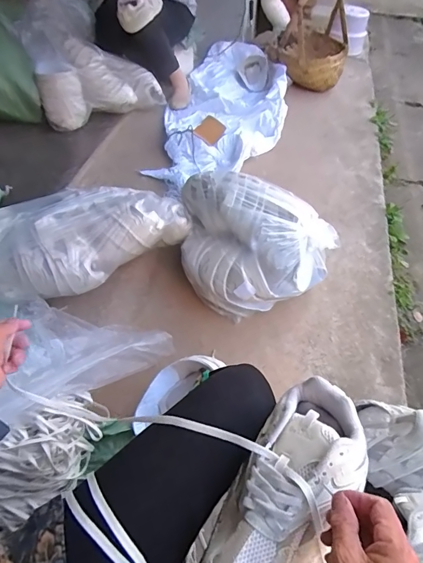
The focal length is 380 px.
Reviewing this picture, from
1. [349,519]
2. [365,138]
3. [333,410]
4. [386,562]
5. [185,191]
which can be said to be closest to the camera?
[386,562]

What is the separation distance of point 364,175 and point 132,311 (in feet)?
3.368

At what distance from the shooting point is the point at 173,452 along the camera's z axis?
430 millimetres

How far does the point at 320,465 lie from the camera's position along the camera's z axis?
13.42 inches

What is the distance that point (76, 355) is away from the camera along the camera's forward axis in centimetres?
79.1

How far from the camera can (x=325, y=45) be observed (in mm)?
2024

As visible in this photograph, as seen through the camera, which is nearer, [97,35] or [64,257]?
[64,257]

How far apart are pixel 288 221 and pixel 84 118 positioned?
116.2 centimetres

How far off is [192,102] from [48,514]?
66.03 inches

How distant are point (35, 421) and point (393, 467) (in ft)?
2.149

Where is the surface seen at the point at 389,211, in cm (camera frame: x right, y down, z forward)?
(60.5, -23.9, 128.1)

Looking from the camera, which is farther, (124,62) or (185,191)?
(124,62)

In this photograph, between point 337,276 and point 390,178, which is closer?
point 337,276

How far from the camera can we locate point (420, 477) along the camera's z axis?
2.186ft

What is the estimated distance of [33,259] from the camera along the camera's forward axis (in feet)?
2.904

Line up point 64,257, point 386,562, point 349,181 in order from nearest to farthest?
point 386,562, point 64,257, point 349,181

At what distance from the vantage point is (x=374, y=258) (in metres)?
1.152

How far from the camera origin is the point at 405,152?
159.4 centimetres

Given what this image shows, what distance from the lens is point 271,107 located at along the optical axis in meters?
1.622

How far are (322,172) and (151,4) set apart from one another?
98.2cm

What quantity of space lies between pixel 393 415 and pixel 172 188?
0.940 meters

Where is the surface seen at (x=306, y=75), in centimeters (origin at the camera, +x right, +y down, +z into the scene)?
(46.0, -100.0, 181.8)

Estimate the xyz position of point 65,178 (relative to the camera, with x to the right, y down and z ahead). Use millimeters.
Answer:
(-552, -388, 1415)
